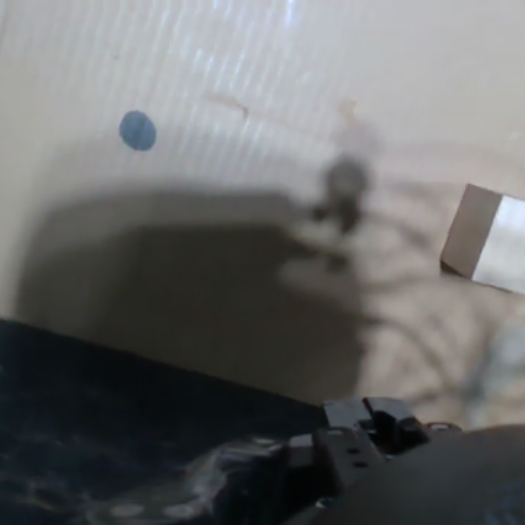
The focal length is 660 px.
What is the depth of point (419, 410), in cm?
44.6
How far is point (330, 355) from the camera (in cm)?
42.9
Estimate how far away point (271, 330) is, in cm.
42.1
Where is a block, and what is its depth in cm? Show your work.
Location: (511, 235)
Opposite edges: (496, 286), (522, 200)
Size in pixels = sqrt((522 - 496)^2 + (286 - 200)^2) = 90 px
Actual size: about 5.0 cm
Distance = focal length * actual size / size in pixels = 660 * 5.0 / 90 = 36.7 cm
